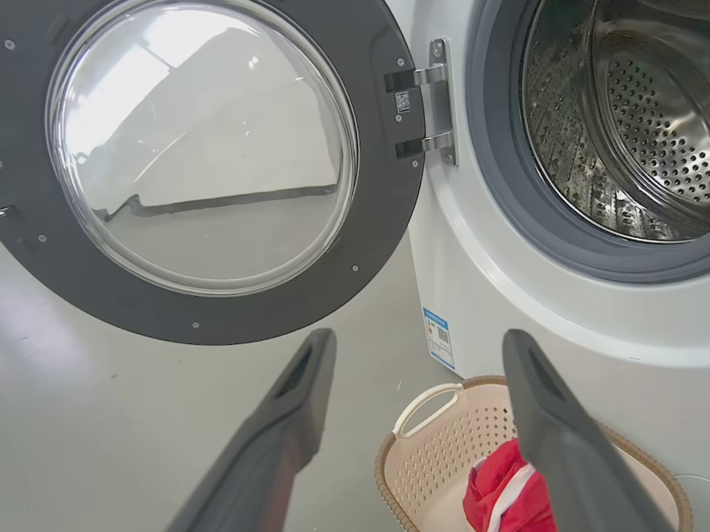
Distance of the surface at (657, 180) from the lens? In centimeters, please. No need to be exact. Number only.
66
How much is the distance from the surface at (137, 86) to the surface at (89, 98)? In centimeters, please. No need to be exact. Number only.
4
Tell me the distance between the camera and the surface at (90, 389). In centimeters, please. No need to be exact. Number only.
101
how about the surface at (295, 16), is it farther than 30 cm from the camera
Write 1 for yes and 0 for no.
1
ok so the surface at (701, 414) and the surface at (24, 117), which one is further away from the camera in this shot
surface at (24, 117)
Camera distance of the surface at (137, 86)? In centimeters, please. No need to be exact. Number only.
41
